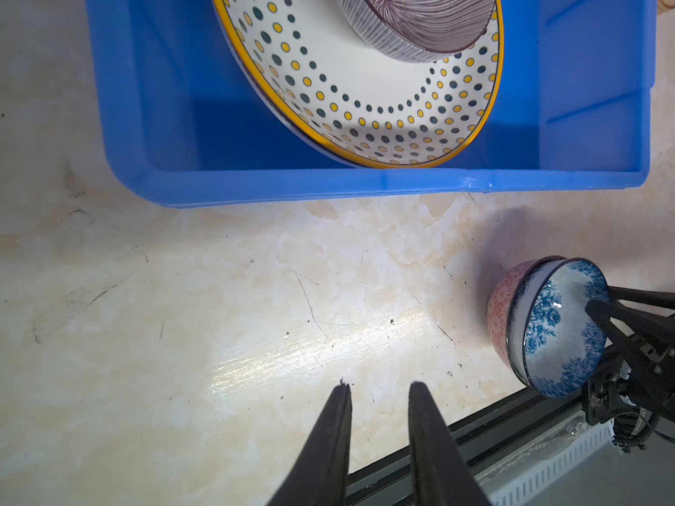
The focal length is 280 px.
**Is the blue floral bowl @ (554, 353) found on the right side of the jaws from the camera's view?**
yes

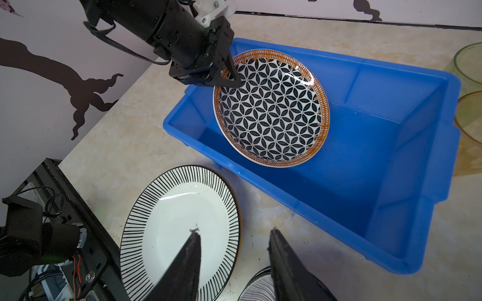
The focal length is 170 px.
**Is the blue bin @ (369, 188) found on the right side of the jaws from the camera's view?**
yes

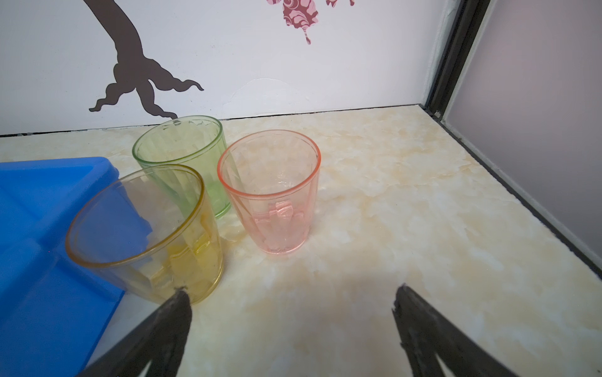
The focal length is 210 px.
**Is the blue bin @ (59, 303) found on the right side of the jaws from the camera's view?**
no

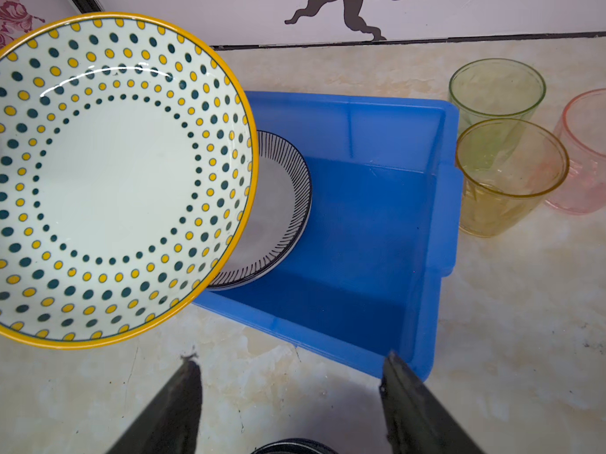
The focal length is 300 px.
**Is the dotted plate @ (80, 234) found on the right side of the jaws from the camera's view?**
no

